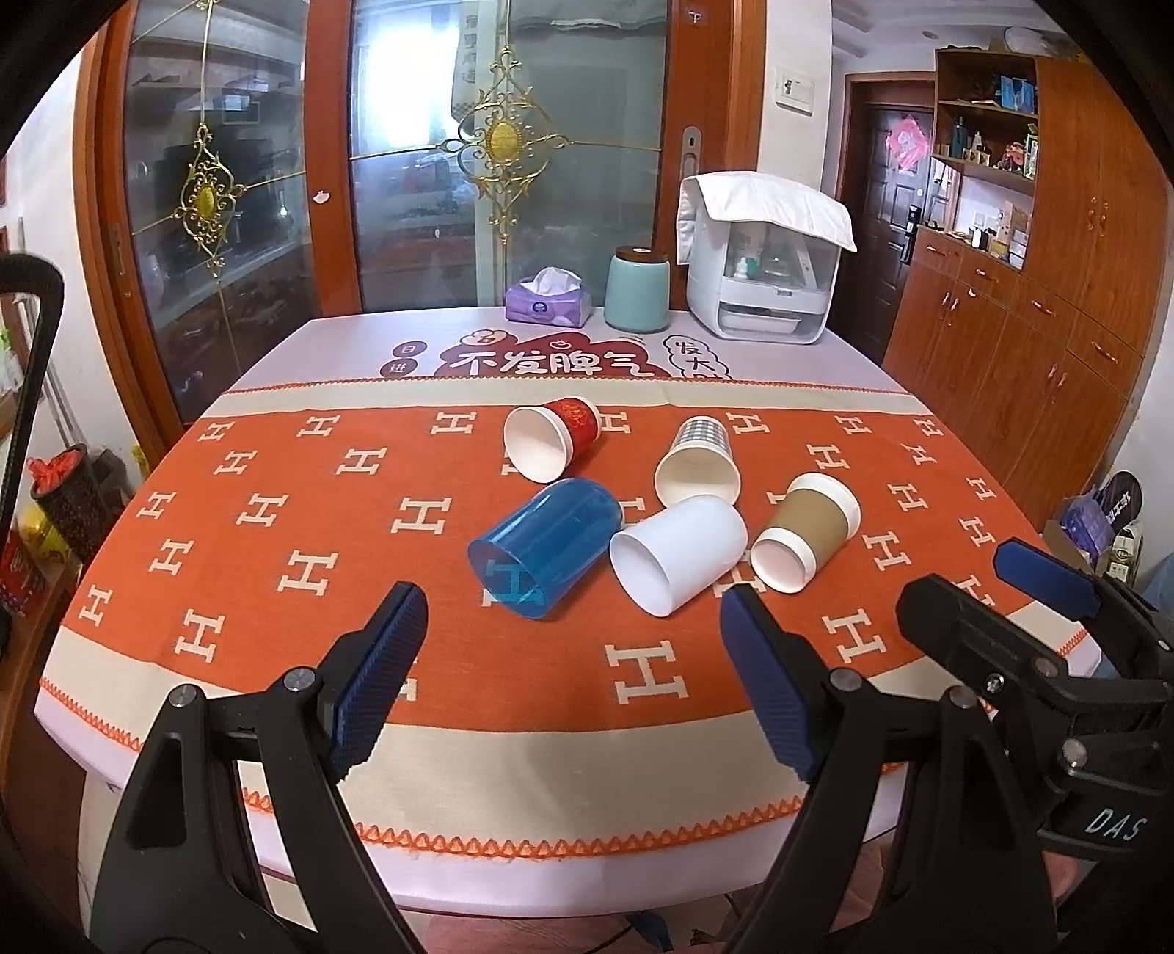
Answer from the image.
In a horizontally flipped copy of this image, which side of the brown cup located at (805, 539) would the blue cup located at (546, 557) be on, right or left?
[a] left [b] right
b

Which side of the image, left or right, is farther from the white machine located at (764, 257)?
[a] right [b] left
b

